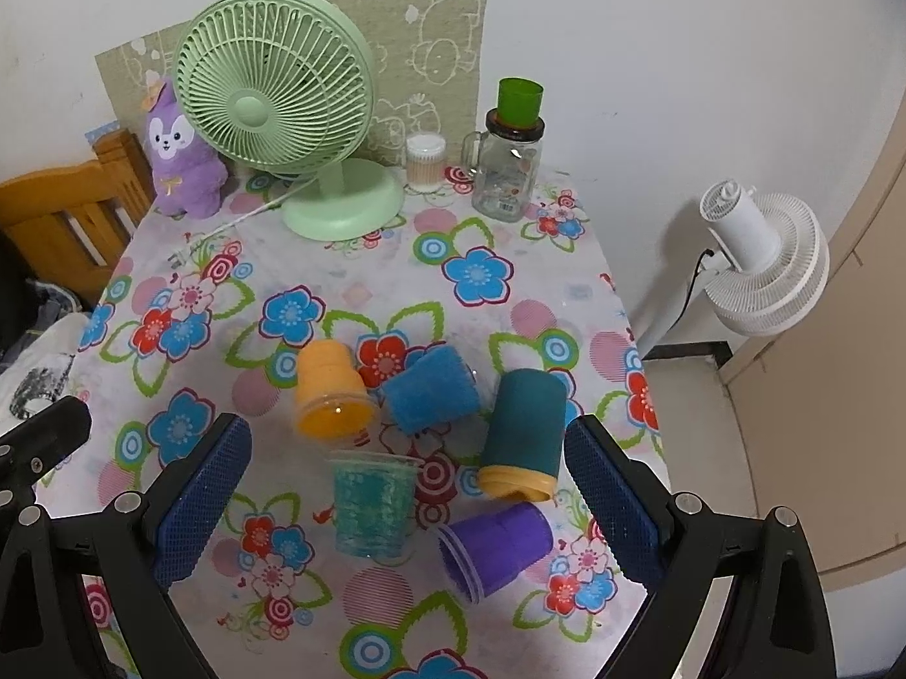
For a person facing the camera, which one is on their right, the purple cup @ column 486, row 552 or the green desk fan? the green desk fan
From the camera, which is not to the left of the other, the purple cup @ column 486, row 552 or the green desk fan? the purple cup
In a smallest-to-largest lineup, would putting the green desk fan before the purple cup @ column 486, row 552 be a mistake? yes
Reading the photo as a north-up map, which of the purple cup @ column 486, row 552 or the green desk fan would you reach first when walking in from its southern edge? the purple cup
